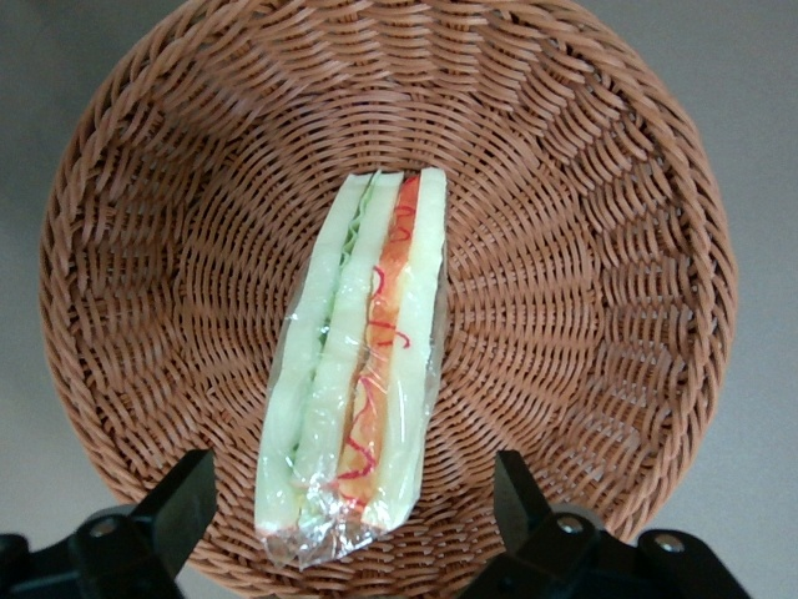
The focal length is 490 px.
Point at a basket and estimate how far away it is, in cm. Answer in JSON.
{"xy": [208, 156], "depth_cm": 23.2}
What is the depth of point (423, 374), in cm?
16.5
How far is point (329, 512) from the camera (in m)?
0.136
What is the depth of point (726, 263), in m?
0.193
